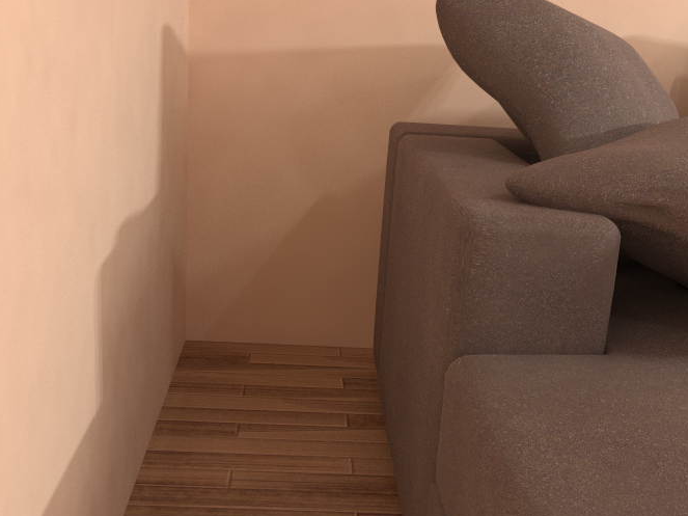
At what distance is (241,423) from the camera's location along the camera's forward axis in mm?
2385

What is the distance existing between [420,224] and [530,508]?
888 millimetres

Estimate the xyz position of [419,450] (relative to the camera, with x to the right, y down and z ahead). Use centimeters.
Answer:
(14, 35, 166)

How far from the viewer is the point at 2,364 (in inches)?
41.8

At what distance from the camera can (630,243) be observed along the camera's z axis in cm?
156

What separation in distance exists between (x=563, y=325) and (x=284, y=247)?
154cm

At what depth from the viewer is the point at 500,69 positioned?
1.92 m

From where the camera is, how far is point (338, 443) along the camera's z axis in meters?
2.30

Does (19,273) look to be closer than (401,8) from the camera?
Yes

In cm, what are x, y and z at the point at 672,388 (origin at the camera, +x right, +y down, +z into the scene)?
(46, 18, 127)

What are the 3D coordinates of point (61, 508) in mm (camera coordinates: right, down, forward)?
(-426, 377, 1371)

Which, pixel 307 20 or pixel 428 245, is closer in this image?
pixel 428 245

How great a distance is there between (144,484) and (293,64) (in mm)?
1319

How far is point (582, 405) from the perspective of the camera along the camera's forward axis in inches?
48.2

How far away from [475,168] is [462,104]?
1010 mm

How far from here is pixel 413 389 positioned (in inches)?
70.1

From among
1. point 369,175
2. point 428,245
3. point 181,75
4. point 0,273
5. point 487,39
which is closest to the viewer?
point 0,273

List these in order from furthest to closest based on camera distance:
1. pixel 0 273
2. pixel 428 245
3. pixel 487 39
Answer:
pixel 487 39 > pixel 428 245 > pixel 0 273

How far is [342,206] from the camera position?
286 cm

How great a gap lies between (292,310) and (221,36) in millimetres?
864

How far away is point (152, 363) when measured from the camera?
2240 mm

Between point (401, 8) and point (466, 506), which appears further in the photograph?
point (401, 8)

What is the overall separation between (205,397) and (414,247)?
3.06 feet
